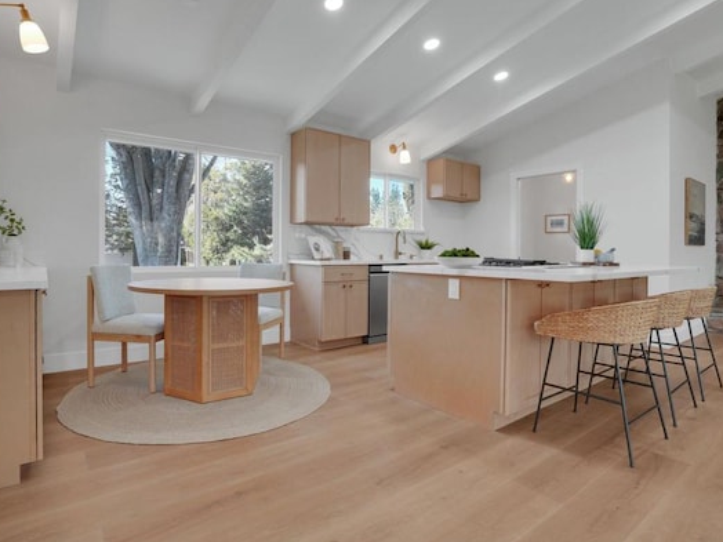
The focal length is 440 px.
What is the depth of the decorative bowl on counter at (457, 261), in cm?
265.8
